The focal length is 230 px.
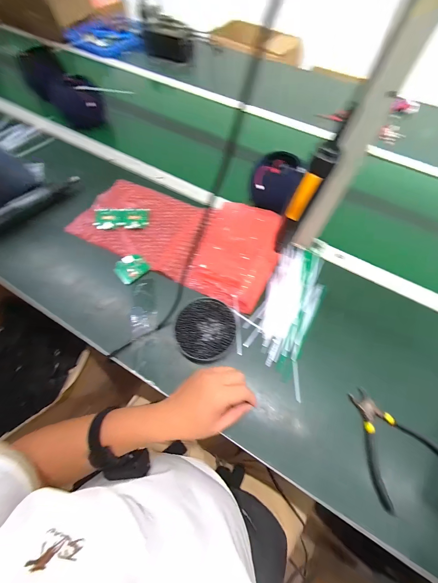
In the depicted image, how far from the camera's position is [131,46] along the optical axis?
1.000m

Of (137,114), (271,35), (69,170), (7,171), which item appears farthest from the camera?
(271,35)

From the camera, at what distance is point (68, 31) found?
953mm

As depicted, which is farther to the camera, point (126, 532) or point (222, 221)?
point (222, 221)

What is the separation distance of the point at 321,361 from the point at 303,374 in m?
0.047

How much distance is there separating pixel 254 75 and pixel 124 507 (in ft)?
5.364

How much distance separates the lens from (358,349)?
47.9cm

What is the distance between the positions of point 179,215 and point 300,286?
1.031ft

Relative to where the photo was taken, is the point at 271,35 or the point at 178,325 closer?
the point at 178,325

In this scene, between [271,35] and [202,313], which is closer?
[202,313]

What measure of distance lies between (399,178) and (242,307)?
697 mm

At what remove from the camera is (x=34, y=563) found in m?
0.182

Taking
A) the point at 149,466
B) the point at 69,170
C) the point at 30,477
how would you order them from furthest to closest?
1. the point at 69,170
2. the point at 149,466
3. the point at 30,477

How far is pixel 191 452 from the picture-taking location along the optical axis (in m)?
0.479

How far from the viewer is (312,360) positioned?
0.506 m

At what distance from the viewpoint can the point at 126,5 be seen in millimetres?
1022

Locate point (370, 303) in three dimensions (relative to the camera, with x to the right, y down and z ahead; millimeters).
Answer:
(309, 25, 478)

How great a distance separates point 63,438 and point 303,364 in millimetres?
445

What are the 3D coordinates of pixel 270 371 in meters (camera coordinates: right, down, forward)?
(0.089, 0.137, 0.400)

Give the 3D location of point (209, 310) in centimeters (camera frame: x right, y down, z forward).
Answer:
(-1.7, 3.6, 43.5)

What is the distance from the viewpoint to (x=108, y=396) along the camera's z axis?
2.230 ft

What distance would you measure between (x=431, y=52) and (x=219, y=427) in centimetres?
272.2

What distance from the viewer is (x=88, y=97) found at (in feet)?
2.156
